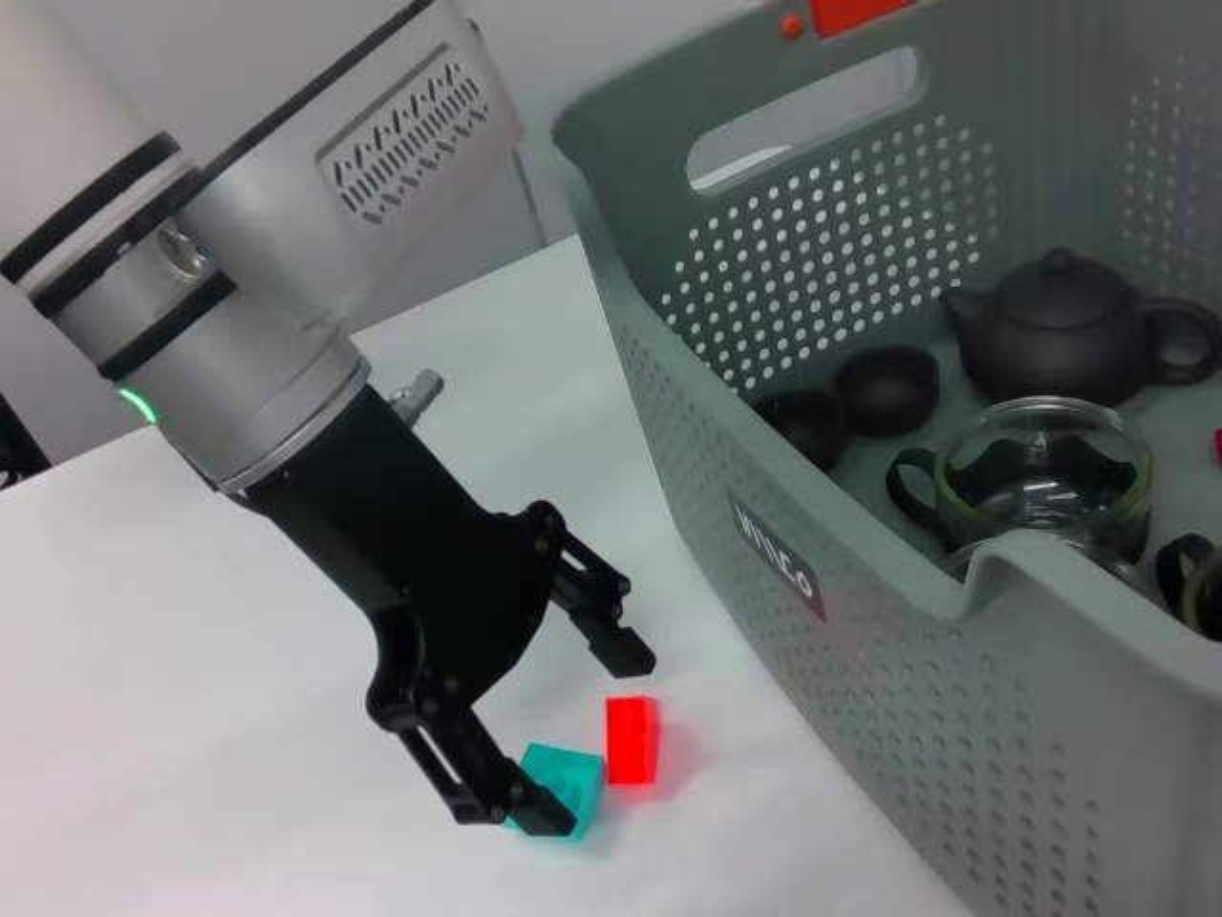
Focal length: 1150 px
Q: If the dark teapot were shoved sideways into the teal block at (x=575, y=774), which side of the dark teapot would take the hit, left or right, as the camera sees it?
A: left
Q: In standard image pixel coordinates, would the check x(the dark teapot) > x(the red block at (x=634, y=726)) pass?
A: yes
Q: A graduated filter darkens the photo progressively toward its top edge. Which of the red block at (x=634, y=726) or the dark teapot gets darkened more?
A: the dark teapot
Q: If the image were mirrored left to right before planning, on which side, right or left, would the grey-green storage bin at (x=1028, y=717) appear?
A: left
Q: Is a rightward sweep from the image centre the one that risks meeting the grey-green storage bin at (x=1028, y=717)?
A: yes
